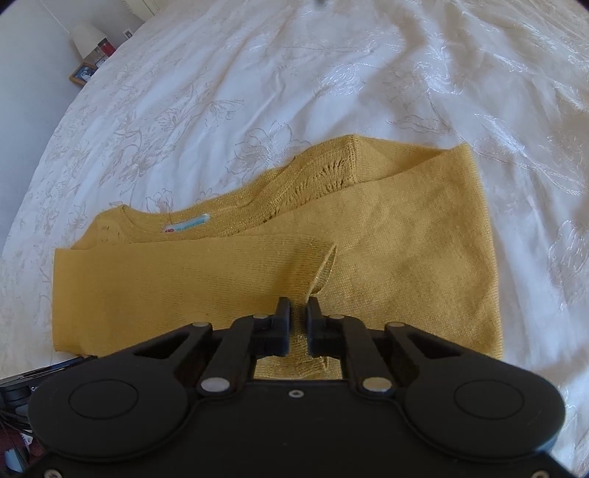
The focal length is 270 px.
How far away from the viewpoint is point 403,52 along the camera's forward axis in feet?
0.71

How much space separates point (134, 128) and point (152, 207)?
0.19m

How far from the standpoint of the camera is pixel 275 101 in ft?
0.76

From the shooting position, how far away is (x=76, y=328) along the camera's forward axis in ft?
0.70

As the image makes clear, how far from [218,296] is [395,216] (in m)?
0.11

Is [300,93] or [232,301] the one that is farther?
[300,93]

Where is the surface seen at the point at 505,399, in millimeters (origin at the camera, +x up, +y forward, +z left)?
(-36, 40, -47)

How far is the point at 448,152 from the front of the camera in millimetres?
142

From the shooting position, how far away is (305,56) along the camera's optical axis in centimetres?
24.6

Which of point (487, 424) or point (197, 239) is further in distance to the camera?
point (197, 239)

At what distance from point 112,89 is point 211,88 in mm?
437

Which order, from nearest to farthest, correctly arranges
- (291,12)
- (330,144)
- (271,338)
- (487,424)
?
(487,424)
(271,338)
(330,144)
(291,12)

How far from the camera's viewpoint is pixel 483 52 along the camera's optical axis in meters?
0.18

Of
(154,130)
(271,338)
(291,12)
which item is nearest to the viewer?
(271,338)

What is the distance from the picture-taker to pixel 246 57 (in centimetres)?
29.1

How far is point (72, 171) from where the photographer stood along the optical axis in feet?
1.24

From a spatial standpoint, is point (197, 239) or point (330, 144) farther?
point (197, 239)

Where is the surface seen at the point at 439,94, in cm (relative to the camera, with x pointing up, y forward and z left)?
(11.6, 17.6, -11.5)

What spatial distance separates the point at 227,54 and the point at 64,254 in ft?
1.17

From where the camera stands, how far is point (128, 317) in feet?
0.61

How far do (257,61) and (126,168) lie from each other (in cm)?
20.7

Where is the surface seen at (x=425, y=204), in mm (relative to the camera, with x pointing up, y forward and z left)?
(20, 147, -75)

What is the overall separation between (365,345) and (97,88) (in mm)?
898
